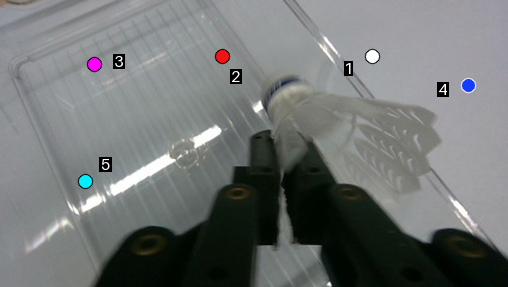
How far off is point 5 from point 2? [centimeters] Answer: The straight-line distance between point 2 and point 5 is 12.5 centimetres.
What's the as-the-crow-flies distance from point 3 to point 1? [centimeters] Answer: Measured in 3D, the distance from point 3 to point 1 is 20.7 centimetres.
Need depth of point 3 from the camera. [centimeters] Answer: The range from the camera to point 3 is 18.9 centimetres.
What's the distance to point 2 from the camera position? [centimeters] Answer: Point 2 has a depth from the camera of 19.3 centimetres.
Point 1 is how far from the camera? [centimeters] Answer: The range from the camera to point 1 is 19.7 centimetres.
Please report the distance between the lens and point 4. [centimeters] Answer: Measured from the camera, point 4 is 19.2 centimetres away.
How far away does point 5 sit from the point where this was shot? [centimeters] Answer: The picture puts point 5 at a depth of 16.4 centimetres.
